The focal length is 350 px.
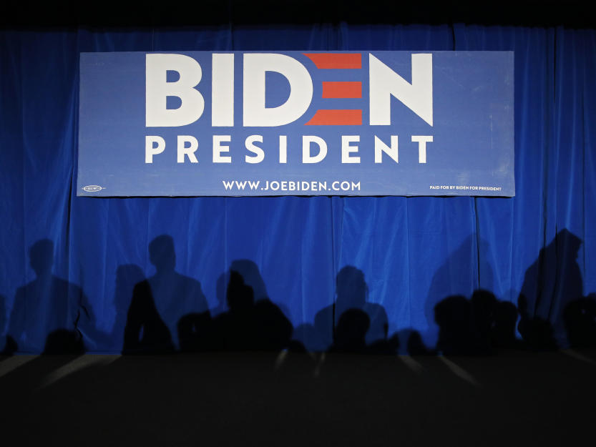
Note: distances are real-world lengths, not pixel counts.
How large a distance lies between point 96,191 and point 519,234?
332 centimetres

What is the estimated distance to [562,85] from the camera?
2759 millimetres

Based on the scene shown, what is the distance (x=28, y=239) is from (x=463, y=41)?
149 inches

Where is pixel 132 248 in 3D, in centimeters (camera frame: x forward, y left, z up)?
(283, 131, -20)

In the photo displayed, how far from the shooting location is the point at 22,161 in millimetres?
2871

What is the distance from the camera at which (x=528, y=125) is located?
2767 mm

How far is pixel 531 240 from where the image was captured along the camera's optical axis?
274cm

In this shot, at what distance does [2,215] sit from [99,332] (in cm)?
120

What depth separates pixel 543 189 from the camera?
9.03 ft

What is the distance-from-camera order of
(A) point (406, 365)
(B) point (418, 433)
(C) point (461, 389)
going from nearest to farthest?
(B) point (418, 433), (C) point (461, 389), (A) point (406, 365)

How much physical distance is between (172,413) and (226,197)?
5.06 feet

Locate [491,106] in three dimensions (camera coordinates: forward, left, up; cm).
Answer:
(268, -150, 91)

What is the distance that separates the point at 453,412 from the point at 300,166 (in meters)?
1.86

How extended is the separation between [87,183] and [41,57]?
1.12 m

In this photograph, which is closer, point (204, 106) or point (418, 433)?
point (418, 433)

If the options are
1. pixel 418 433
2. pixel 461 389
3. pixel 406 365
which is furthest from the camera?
pixel 406 365

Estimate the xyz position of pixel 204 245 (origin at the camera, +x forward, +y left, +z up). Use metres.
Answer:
(2.81, 0.74, -0.17)

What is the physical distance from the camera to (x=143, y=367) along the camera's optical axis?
8.23ft

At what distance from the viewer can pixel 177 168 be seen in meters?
2.74

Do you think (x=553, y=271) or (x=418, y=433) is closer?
(x=418, y=433)

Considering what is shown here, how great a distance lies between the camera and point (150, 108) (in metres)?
2.77

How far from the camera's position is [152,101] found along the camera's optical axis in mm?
2766

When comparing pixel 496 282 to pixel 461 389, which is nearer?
pixel 461 389
